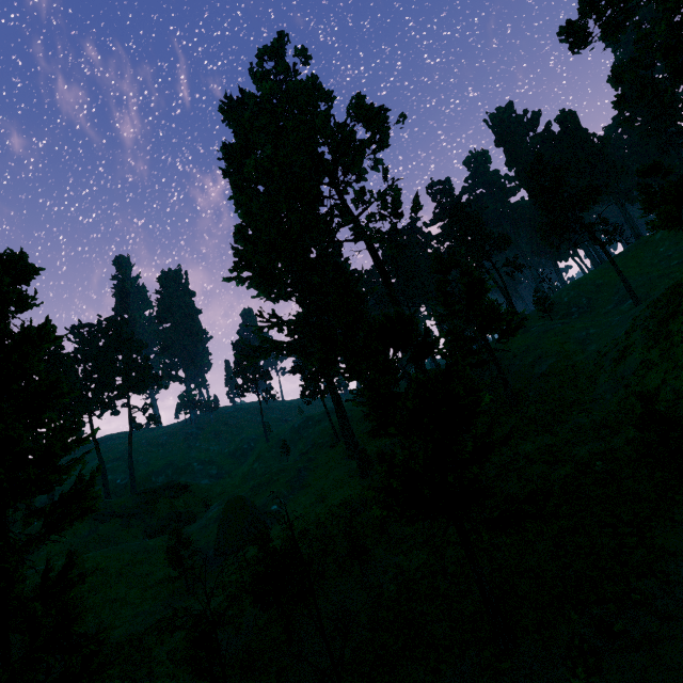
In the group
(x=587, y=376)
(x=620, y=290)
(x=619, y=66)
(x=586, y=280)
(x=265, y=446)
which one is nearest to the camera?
(x=587, y=376)

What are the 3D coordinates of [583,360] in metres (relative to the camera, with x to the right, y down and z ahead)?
(23.00, 1.78, 32.50)

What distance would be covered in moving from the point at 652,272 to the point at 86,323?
99699 millimetres

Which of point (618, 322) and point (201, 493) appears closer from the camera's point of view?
point (618, 322)

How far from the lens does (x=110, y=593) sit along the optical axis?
34688mm

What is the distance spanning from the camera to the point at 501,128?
75.6 metres

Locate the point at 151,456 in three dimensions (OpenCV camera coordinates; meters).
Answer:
(-44.42, 26.75, 79.62)

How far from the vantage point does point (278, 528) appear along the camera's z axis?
3547 centimetres

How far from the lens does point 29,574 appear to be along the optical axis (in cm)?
3500

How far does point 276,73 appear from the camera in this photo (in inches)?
1956

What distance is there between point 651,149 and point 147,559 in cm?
11431

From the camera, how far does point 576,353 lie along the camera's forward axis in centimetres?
3444

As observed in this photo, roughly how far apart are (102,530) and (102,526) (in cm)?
118

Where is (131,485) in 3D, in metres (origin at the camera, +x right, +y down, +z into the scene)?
(-39.24, 26.86, 63.91)

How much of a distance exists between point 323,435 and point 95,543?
3626 cm

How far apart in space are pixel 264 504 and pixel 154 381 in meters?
43.1

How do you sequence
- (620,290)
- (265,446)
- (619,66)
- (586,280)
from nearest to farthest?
1. (619,66)
2. (620,290)
3. (586,280)
4. (265,446)

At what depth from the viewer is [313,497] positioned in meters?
39.5

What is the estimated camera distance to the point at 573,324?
1633 inches

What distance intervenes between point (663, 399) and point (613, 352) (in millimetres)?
10789

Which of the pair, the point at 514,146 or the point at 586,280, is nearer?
the point at 586,280

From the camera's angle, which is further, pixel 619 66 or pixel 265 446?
pixel 265 446

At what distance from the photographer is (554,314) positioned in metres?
56.8
